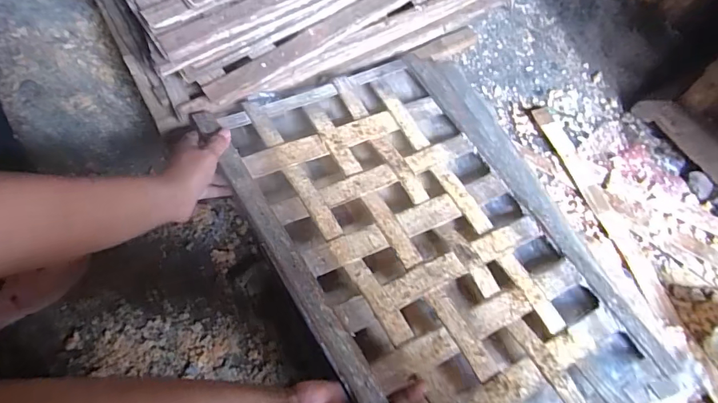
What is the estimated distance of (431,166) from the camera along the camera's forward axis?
1.939ft

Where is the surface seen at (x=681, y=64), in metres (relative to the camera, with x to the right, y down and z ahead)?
(0.523, -0.223, 0.729)

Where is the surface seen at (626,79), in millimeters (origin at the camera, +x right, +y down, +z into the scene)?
(478, -218, 802)

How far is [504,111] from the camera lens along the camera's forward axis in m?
0.770

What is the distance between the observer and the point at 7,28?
0.773 m

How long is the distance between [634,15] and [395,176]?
56.3 centimetres

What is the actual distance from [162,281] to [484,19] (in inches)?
28.40

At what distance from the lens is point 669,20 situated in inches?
28.98

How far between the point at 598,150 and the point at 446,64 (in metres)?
0.295

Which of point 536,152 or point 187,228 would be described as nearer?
point 187,228

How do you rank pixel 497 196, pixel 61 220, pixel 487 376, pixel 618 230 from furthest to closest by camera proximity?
1. pixel 618 230
2. pixel 497 196
3. pixel 487 376
4. pixel 61 220

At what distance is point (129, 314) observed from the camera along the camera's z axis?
56.5cm

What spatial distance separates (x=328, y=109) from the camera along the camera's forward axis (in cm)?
65.9

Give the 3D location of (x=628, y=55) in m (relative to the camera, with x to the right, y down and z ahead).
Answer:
(0.478, -0.259, 0.797)

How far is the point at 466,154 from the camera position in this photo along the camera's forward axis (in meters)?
0.621

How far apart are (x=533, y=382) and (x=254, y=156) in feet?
1.321

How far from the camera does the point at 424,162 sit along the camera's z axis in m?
0.596

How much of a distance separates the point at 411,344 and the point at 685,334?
1.399 ft

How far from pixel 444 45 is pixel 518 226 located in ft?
1.250

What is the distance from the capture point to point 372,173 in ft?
1.860

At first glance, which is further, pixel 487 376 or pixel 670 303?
pixel 670 303

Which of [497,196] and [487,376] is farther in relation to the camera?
[497,196]

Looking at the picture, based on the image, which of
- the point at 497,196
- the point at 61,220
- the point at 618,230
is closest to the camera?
the point at 61,220
